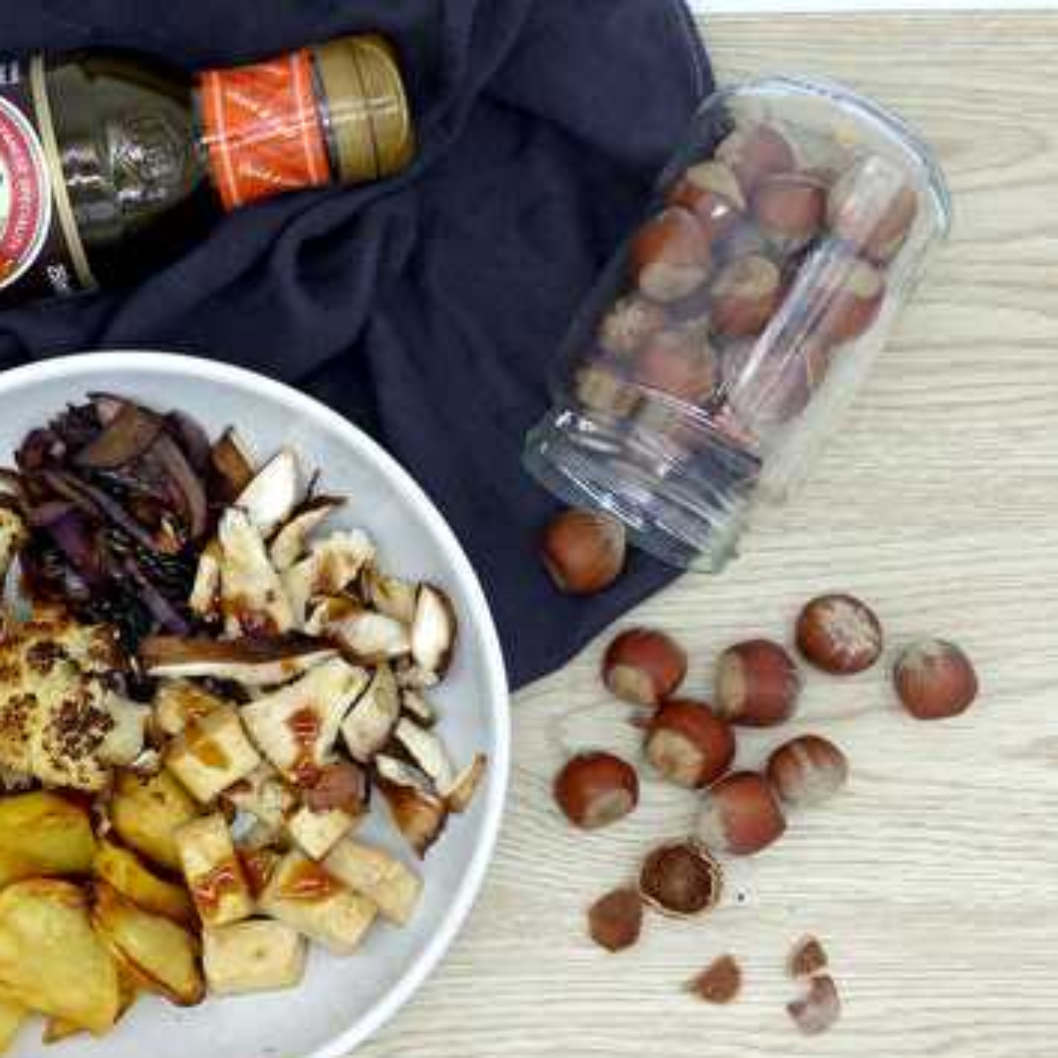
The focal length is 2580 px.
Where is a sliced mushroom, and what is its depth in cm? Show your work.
Position in the image: (234, 659)
Endpoints: (141, 659), (336, 653)
Apparent size = sqrt((336 - 141)**2 + (659 - 653)**2) = 195 px
Real size ~ 5.3 cm
Distance from the camera = focal length * real size / apparent size = 2580 * 5.3 / 195 = 70.1 cm
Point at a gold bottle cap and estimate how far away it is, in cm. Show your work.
Position in the image: (366, 106)
Endpoints: (348, 37), (381, 177)
Apparent size = sqrt((381 - 348)**2 + (177 - 37)**2) = 144 px
Real size ~ 3.9 cm
Distance from the camera = focal length * real size / apparent size = 2580 * 3.9 / 144 = 69.9 cm
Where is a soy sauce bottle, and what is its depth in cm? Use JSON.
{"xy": [49, 180], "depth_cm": 70.1}
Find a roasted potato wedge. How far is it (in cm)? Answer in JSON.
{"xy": [43, 954], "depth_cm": 68.8}
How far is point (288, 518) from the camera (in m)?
0.725
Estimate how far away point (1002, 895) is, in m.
0.773
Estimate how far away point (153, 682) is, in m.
0.717
